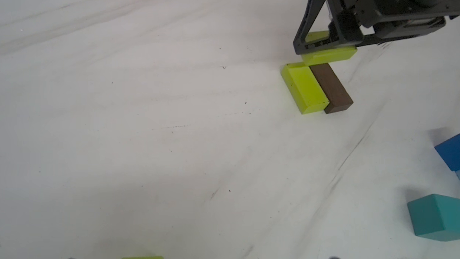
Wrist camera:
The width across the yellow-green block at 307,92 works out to 0.03 m.
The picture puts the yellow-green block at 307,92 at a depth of 0.28 m.
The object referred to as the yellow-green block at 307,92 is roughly 0.06 m long.
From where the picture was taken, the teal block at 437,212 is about 0.22 m away.
